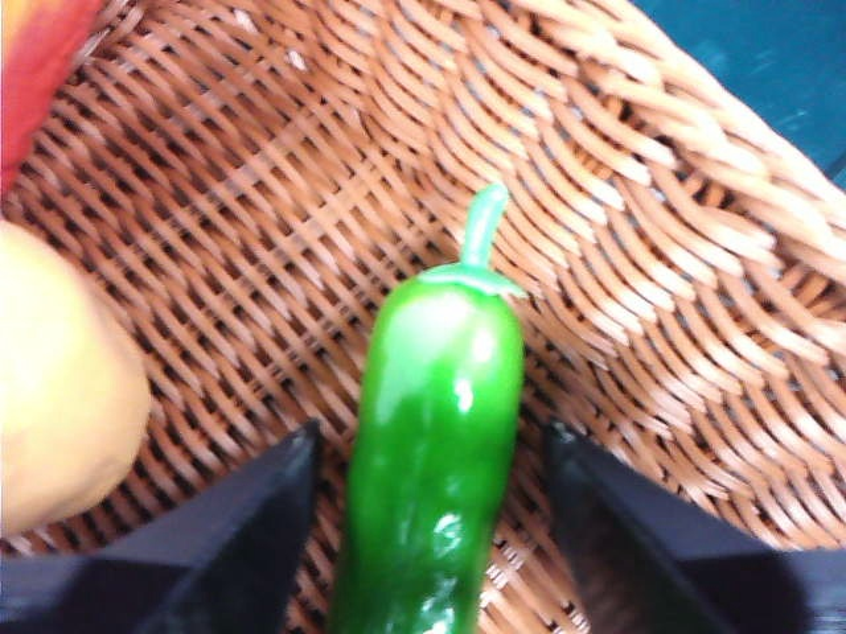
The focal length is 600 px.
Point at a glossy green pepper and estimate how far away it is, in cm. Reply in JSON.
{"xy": [436, 437], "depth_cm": 10.8}
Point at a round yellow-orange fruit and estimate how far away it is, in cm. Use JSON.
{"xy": [53, 383], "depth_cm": 10.7}
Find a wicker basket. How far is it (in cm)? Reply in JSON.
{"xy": [635, 264], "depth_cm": 12.3}
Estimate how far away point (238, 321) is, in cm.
14.6
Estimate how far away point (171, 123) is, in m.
0.154
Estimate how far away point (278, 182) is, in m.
0.152
